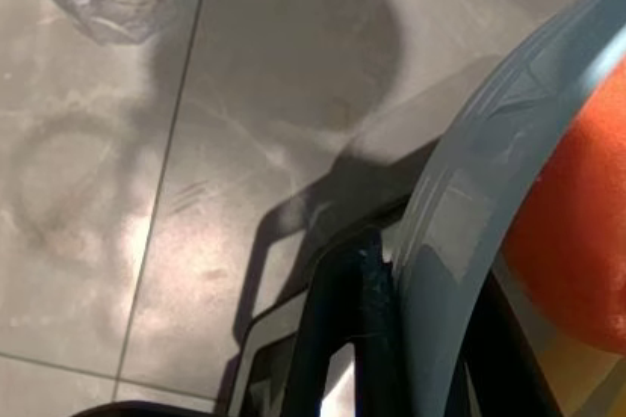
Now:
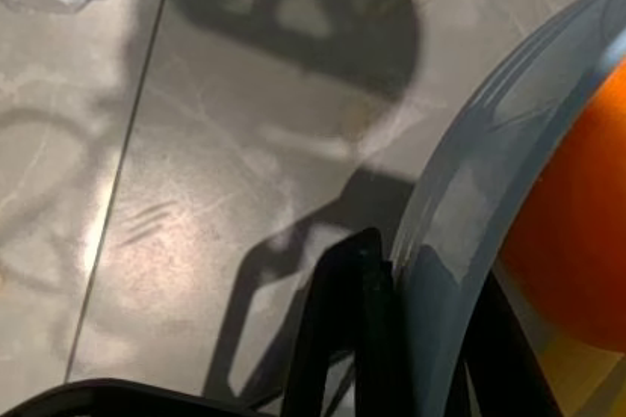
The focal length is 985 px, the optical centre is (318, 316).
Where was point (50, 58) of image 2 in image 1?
[113, 78]
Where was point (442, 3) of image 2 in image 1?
[398, 24]
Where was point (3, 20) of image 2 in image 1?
[78, 52]
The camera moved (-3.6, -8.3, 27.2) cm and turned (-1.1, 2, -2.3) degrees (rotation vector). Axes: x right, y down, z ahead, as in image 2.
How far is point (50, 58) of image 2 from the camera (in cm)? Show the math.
In image 1: (113, 78)
Lens distortion: small
Without the rotation = (113, 78) rotated by (1.1, -2, 2.3) degrees = (86, 47)
Disparity in x = 86 - 50 = 36 px
Pixels from centre = 86 - 318 = -232 px
Depth = (focal length * move right - pixels from centre * move ahead) / disparity = (985 * (-3.6) - (-232) * 27.2) / 36 = (-3546 - (-6310.4)) / 36 = 2764.4 / 36 = 76.8 cm
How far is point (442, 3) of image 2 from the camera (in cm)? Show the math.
In image 1: (398, 24)
Lens distortion: small
Without the rotation = (398, 24) rotated by (1.1, -2, 2.3) degrees = (376, 7)
Disparity in x = 376 - 442 = -66 px
Pixels from centre = 376 - 318 = 58 px
Depth = (focal length * move right - pixels from centre * move ahead) / disparity = (985 * (-3.6) - 58 * 27.2) / (-66) = (-3546 - 1577.6) / (-66) = -5123.6 / (-66) = 77.6 cm
